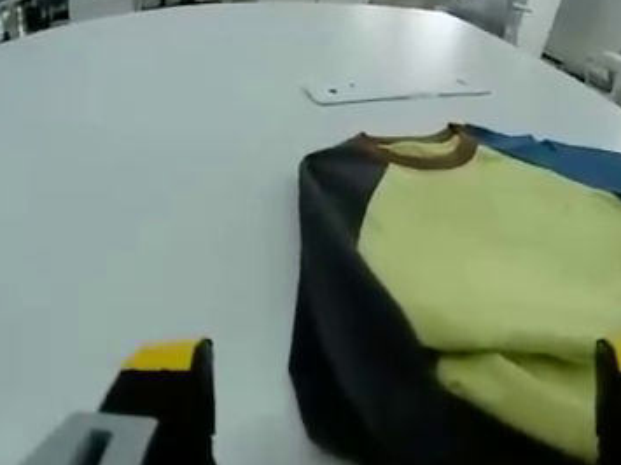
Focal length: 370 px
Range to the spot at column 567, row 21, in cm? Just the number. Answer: 353.8
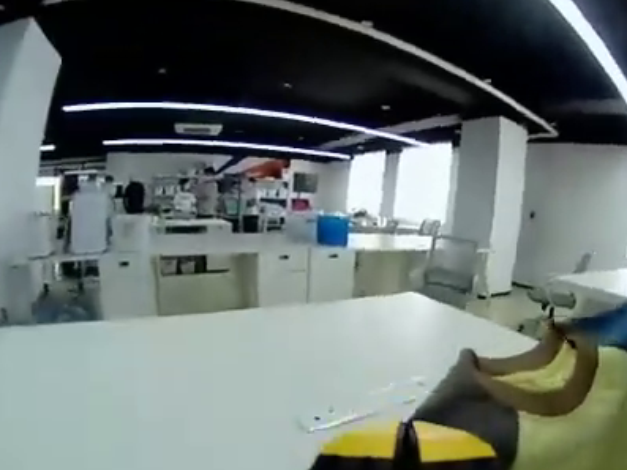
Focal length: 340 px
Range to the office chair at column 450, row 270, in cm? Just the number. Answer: 284.4
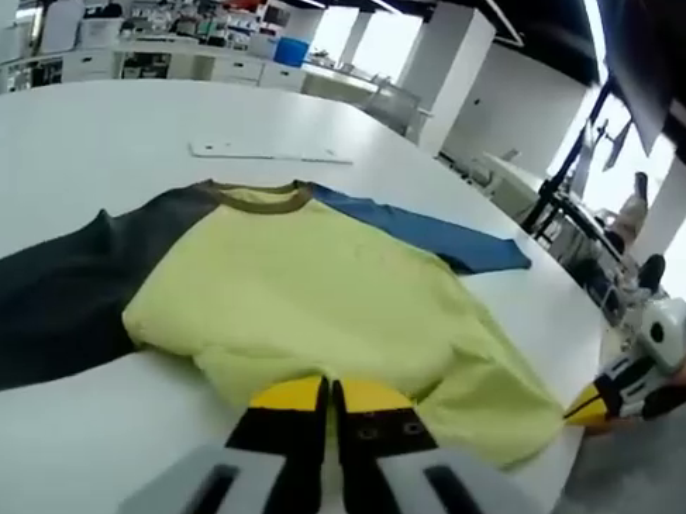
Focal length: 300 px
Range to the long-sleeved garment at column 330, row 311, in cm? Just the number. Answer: 23.6
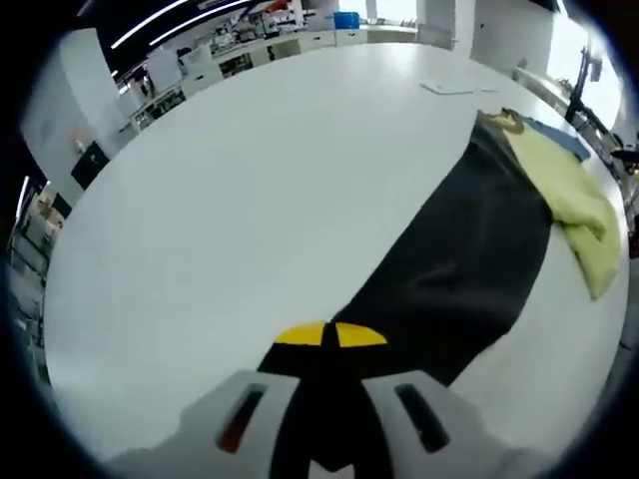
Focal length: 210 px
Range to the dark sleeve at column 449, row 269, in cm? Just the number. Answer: 12.8
